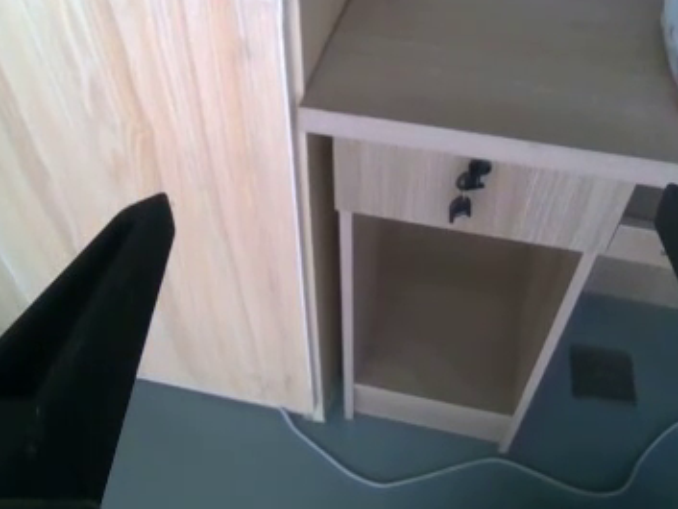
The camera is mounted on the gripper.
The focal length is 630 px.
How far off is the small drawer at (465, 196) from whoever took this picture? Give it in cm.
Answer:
around 61.5 cm
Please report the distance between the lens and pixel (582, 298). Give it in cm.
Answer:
around 123.9 cm
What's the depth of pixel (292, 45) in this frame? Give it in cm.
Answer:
around 55.6 cm
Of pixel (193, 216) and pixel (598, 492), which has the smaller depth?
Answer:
pixel (193, 216)
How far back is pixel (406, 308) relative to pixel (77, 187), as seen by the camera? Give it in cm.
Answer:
around 37.3 cm
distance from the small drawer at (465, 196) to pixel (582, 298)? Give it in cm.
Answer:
around 73.5 cm
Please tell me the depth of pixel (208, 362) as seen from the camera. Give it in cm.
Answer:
around 98.3 cm
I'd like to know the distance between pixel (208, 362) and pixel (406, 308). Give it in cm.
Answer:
around 35.3 cm
